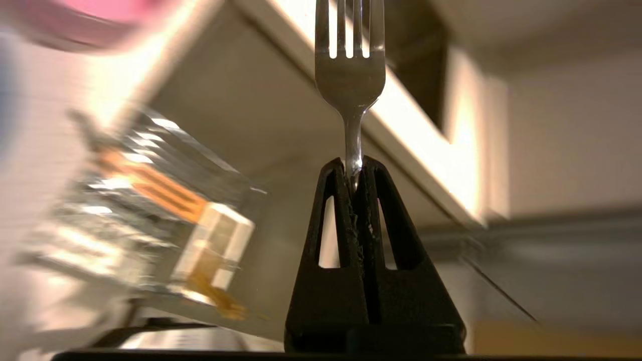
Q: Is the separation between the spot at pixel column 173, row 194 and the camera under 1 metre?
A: Yes.
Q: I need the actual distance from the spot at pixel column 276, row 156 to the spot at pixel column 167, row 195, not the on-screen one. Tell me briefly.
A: It comes to 0.232 metres.
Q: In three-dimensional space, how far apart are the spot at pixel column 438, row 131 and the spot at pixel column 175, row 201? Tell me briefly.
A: Just about 0.549 metres.
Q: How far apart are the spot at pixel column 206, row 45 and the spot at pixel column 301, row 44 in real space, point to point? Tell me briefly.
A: Looks like 0.148 metres.
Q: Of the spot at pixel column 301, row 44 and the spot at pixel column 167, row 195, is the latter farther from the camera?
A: Yes.
